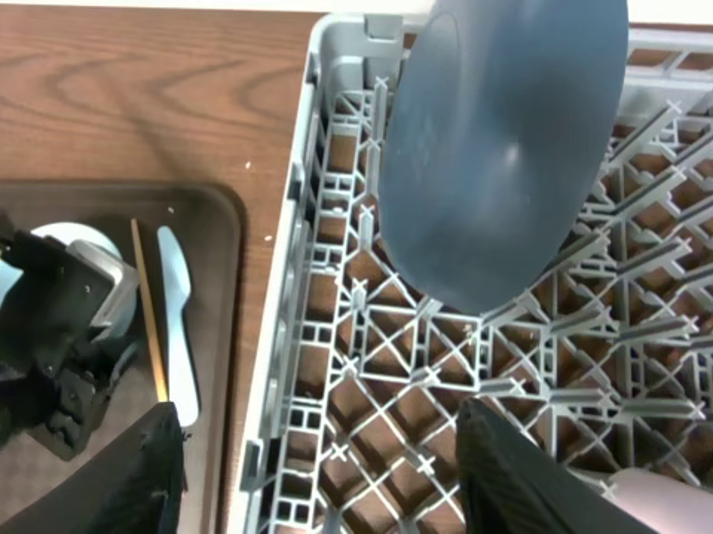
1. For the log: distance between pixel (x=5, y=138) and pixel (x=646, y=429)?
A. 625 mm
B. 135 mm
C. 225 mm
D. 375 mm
A.
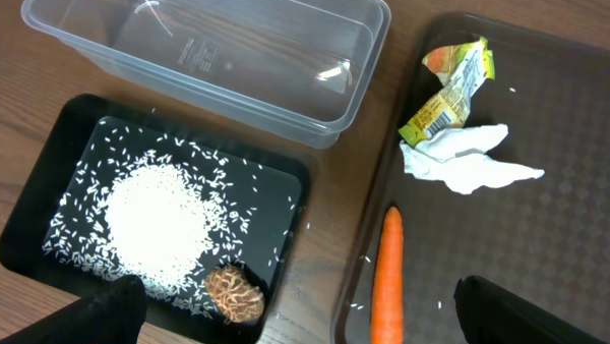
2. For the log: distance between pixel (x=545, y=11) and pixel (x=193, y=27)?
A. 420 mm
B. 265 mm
A.
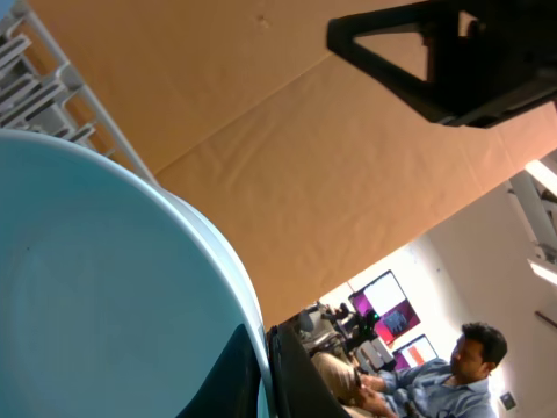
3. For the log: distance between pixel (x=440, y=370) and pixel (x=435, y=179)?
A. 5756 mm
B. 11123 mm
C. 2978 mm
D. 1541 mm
D.
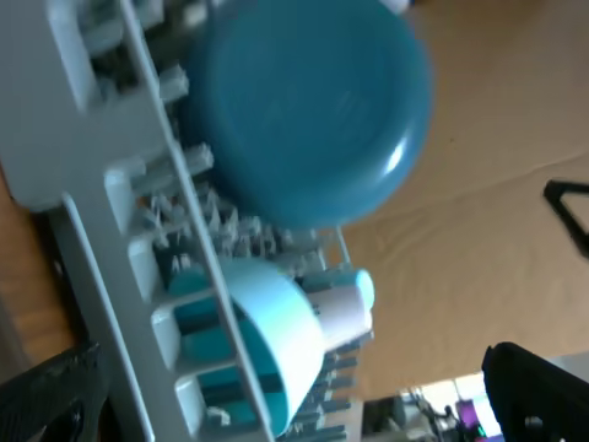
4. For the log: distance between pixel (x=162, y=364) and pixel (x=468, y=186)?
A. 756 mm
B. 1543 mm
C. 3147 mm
A.
